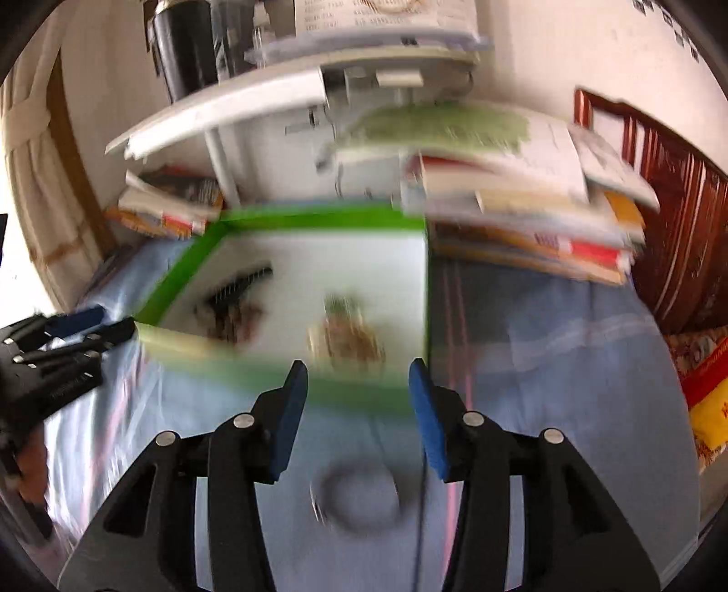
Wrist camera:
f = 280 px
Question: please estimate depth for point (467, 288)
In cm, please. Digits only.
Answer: 28.7

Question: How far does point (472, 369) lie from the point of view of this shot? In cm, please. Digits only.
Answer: 22.5

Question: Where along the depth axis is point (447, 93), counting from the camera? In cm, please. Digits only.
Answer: 31.4

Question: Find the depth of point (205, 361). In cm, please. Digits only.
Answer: 19.2

